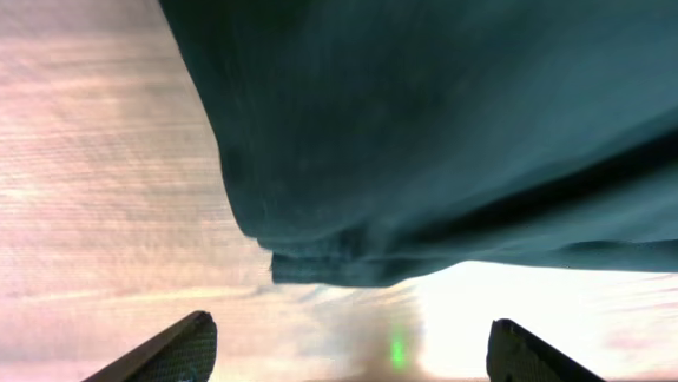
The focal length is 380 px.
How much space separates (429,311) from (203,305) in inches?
6.19

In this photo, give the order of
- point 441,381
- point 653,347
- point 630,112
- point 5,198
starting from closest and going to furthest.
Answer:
point 630,112
point 5,198
point 653,347
point 441,381

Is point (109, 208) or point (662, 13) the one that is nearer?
point (662, 13)

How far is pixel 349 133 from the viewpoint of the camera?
0.472 ft

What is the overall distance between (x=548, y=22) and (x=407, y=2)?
44mm

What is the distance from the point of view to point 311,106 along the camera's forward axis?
0.449 ft

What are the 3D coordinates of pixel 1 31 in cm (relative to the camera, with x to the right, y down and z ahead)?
(-11.0, -5.2, 13.0)

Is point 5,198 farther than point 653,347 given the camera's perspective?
No

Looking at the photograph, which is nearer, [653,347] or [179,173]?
[179,173]

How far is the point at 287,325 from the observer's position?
0.935 feet

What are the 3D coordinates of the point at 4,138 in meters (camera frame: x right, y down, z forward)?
(-0.138, -0.022, 0.163)

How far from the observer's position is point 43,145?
16.5 centimetres

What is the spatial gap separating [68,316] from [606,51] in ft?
1.158

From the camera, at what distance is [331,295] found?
251mm

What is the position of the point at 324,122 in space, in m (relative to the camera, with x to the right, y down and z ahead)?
(-0.005, -0.025, 0.141)

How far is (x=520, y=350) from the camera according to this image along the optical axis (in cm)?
7.7

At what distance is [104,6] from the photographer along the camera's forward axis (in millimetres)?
123

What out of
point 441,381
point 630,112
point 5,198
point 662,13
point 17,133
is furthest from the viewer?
point 441,381

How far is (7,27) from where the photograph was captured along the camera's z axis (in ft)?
0.424

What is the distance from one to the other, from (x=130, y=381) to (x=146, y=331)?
274 millimetres

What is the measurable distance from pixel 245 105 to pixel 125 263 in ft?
0.489

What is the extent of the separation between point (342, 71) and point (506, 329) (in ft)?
0.297

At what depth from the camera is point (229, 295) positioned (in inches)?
10.01
